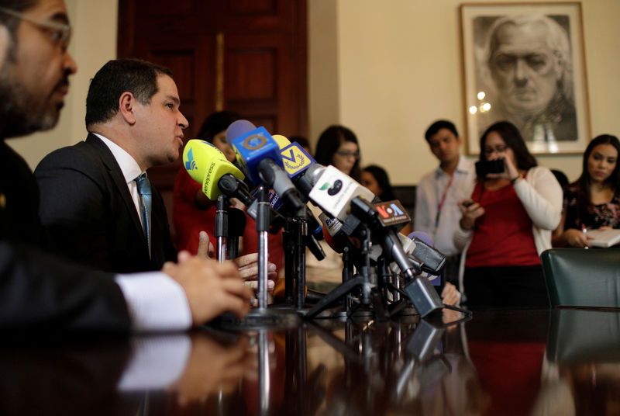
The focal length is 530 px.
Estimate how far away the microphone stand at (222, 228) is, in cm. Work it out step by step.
Edge pixels: (221, 194), (221, 262)
Actual size parallel to the image plane ~ 15.2 cm
Size in the image = 262 - 194 = 68 px
Distance = focal length * actual size / size in the image = 530 * 15.2 / 68 = 118.5 cm
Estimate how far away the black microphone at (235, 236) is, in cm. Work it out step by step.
Edge pixels: (236, 208), (235, 259)
Actual size parallel to the image plane ~ 11.9 cm
Size in the image = sqrt((236 - 235)**2 + (259 - 208)**2) = 51 px
Distance = focal length * actual size / size in the image = 530 * 11.9 / 51 = 123.7 cm
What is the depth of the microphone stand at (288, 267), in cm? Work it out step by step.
Edge pixels: (288, 220), (291, 304)
Actual size parallel to the image plane ~ 20.7 cm
Size in the image = sqrt((291 - 288)**2 + (304 - 220)**2) = 84 px
Distance = focal length * actual size / size in the image = 530 * 20.7 / 84 = 130.6 cm
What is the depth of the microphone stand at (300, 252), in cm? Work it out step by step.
Edge pixels: (302, 211), (300, 309)
Actual size parallel to the image plane ~ 22.4 cm
Size in the image = sqrt((302 - 300)**2 + (309 - 211)**2) = 98 px
Distance = focal length * actual size / size in the image = 530 * 22.4 / 98 = 121.1 cm
